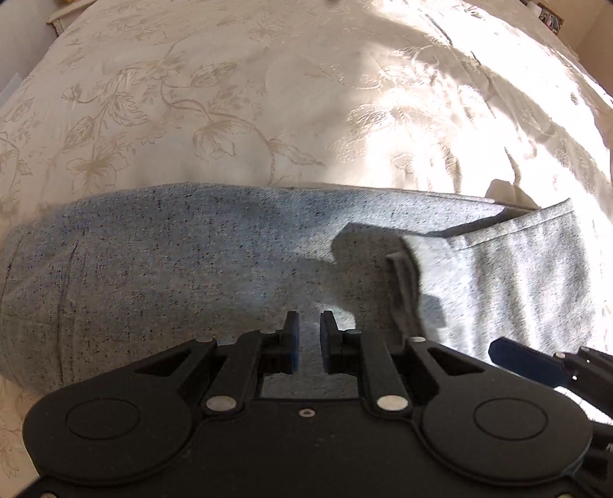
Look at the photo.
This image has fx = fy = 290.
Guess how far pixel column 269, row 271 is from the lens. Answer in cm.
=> 20 cm.
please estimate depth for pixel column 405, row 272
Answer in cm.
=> 19 cm.
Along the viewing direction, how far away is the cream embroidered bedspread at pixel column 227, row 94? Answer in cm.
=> 27 cm.
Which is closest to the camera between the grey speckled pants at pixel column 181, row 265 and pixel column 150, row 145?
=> The grey speckled pants at pixel column 181, row 265.
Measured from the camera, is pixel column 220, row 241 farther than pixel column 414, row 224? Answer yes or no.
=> No.
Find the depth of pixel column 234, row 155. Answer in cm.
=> 24 cm.
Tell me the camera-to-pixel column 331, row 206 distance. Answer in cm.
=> 21 cm.
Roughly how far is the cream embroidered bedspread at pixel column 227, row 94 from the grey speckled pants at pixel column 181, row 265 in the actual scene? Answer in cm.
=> 20 cm.
